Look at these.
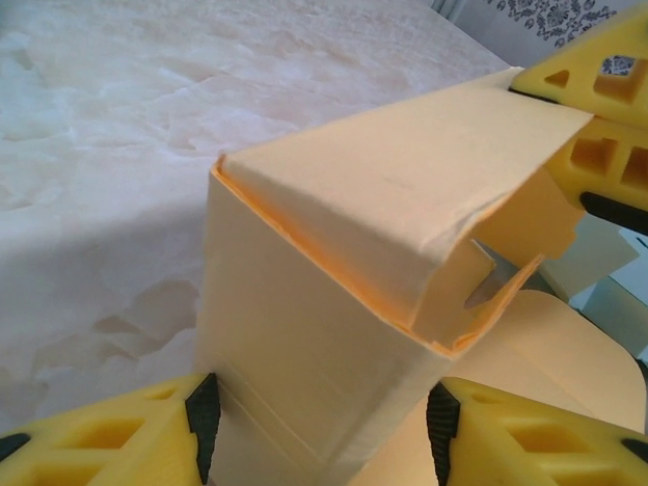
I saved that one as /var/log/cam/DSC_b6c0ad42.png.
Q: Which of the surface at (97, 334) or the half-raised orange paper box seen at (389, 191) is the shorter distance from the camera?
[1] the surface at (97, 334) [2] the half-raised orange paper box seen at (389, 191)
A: 2
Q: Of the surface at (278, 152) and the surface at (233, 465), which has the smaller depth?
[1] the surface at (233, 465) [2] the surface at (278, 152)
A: 2
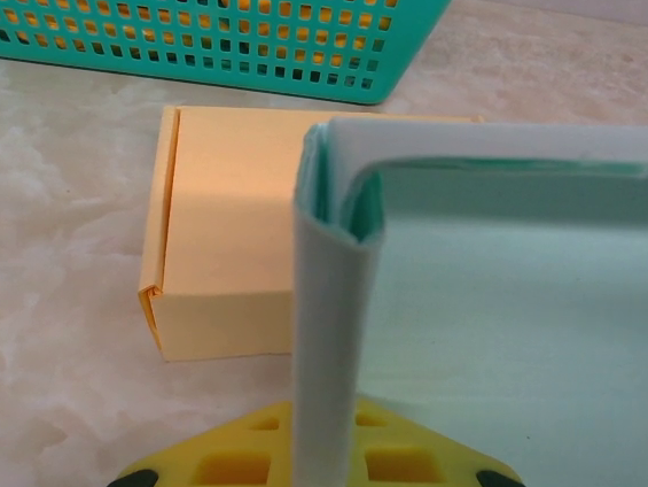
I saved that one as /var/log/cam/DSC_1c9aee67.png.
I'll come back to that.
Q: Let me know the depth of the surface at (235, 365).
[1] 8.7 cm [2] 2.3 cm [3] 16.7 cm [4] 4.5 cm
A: 3
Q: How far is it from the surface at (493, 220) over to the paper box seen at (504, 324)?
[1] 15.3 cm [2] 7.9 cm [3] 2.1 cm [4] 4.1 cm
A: 3
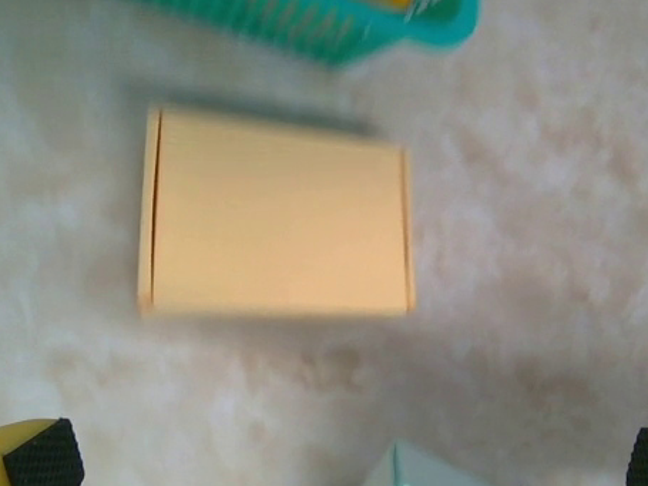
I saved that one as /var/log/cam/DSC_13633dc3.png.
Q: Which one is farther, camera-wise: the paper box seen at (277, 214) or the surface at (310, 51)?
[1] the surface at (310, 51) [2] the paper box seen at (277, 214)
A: 1
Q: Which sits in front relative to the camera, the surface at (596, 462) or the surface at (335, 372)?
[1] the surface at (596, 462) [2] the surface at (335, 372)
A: 2
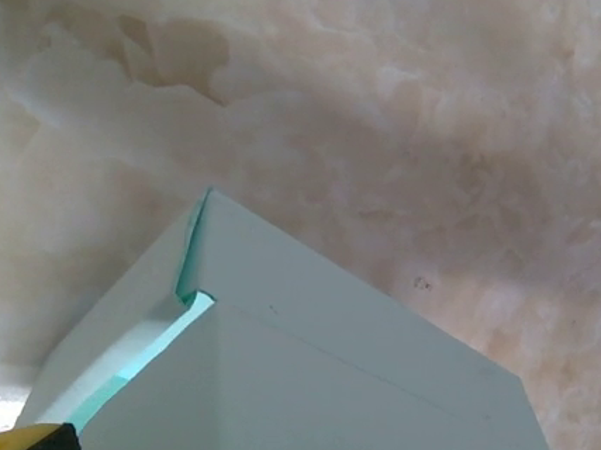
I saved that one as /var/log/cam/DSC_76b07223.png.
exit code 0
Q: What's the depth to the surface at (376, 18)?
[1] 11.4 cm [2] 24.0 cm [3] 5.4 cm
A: 2
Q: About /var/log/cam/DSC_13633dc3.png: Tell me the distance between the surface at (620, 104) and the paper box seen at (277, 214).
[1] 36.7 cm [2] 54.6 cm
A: 1
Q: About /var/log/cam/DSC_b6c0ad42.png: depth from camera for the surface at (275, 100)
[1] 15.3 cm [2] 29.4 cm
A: 2
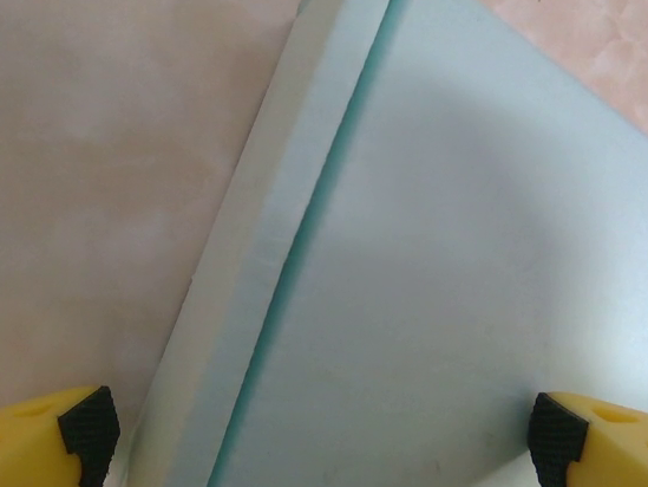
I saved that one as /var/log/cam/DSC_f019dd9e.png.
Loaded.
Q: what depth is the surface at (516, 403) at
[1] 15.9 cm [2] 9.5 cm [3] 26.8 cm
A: 2
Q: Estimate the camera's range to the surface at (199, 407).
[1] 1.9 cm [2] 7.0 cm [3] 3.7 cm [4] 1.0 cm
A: 2
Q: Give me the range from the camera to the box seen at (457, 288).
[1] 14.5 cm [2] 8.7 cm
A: 2
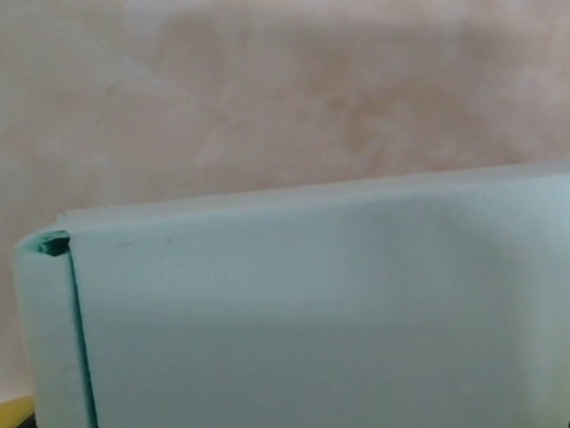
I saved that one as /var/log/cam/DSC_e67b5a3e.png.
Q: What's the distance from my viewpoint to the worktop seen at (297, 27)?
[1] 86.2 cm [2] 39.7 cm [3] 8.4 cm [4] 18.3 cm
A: 4
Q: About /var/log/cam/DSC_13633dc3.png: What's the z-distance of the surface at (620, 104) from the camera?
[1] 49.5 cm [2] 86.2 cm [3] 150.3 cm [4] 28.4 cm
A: 1
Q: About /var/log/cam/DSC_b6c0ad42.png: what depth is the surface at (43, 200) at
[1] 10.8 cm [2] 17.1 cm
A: 2
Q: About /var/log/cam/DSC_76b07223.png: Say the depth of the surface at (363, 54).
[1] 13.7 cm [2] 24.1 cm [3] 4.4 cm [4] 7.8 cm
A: 2
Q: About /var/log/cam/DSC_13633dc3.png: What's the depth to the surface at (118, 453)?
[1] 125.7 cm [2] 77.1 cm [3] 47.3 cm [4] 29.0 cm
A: 4
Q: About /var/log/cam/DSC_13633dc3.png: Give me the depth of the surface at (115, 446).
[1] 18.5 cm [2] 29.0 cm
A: 2
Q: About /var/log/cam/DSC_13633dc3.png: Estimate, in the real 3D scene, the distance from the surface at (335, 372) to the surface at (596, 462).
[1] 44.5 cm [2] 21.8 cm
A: 2
